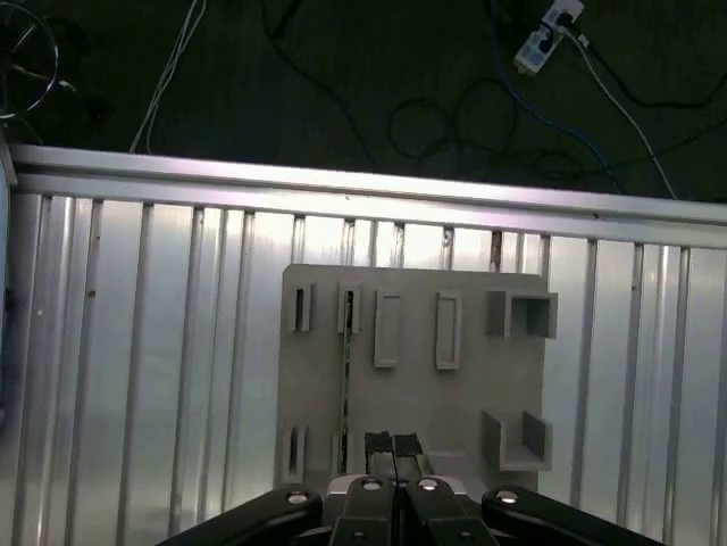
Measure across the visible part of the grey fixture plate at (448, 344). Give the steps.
Real size ≈ 20.7 cm
Edge pixels: (278, 376), (541, 386)
Size in the image = √((541 − 278)² + (386 − 376)²) = 263 px
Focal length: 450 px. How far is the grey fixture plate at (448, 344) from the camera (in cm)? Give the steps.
Distance from the camera = focal length × real size / size in the image = 450 × 20.7 / 263 = 35.4 cm
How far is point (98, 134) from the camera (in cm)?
117.7
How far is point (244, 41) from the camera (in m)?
1.197
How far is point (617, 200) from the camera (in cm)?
36.7
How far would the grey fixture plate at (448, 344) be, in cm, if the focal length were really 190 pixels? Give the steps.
Distance from the camera = focal length × real size / size in the image = 190 × 20.7 / 263 = 15.0 cm
